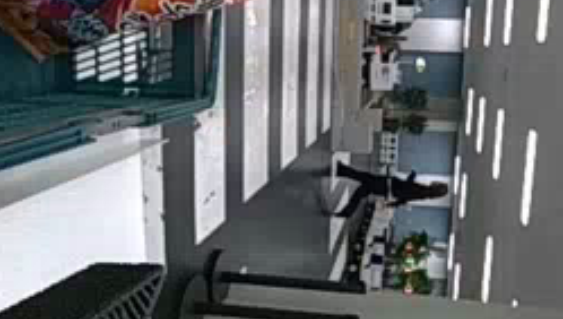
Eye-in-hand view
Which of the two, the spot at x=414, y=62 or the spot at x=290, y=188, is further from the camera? the spot at x=414, y=62
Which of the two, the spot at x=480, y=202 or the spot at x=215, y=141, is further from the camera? the spot at x=480, y=202
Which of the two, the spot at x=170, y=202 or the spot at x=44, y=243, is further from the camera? the spot at x=170, y=202
